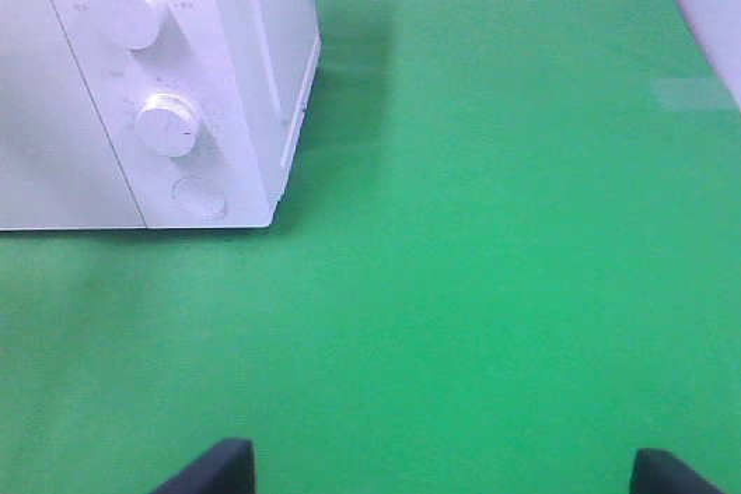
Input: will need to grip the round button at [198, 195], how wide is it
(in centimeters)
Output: 3.5 cm.
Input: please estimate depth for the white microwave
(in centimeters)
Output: 43.2 cm.
